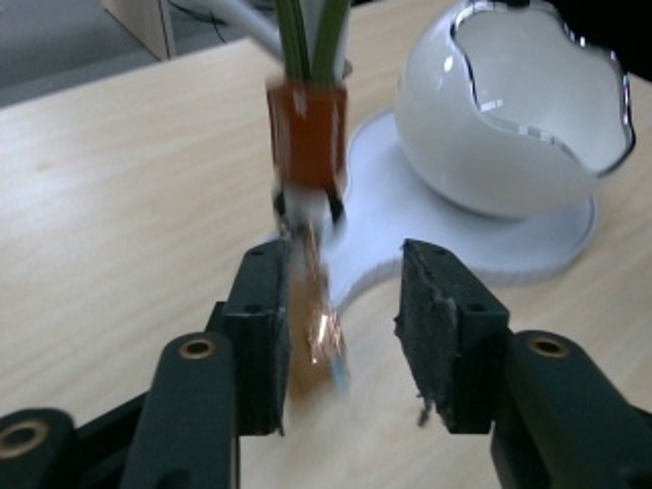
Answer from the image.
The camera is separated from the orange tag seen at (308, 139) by 13.3cm.
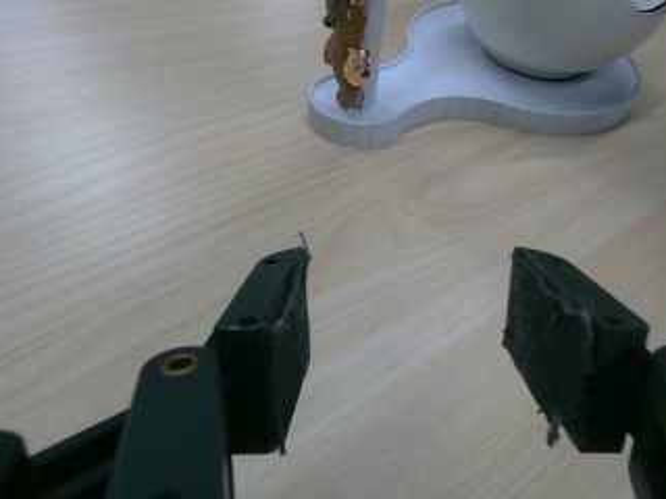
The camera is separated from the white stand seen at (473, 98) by 26.8cm.
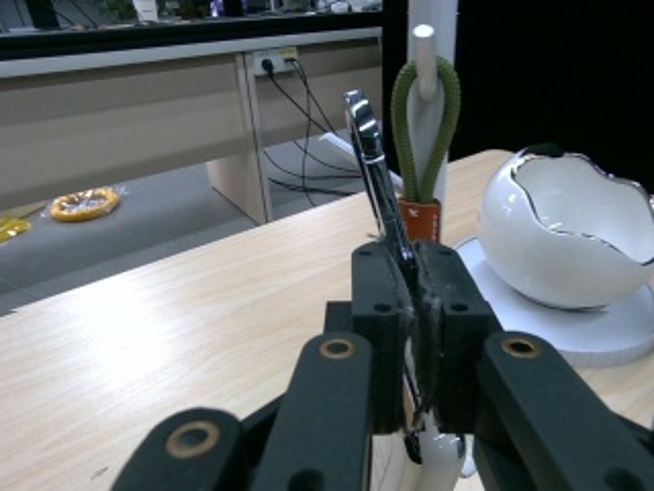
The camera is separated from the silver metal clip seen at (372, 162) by 10.2cm.
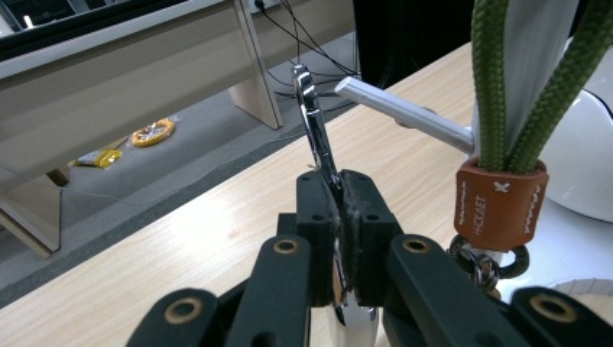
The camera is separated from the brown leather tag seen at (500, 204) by 10.0cm.
